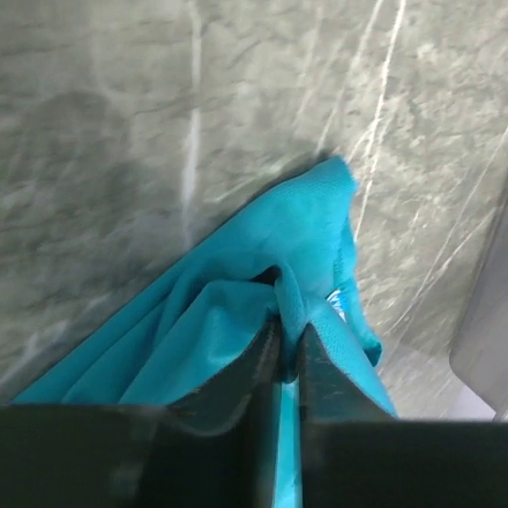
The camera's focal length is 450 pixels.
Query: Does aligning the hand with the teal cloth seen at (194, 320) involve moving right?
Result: no
